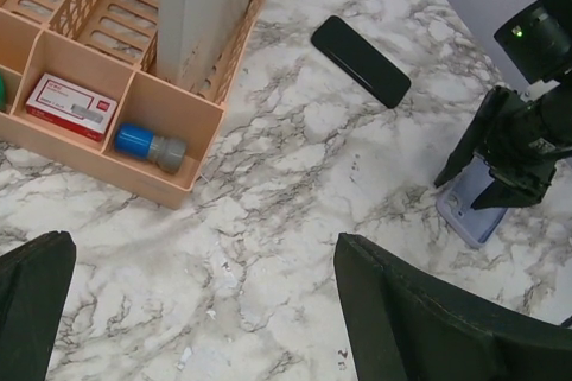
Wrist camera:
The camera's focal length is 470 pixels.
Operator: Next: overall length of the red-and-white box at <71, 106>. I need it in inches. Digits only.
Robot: 2.8
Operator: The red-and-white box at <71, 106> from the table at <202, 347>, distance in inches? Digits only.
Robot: 9.3
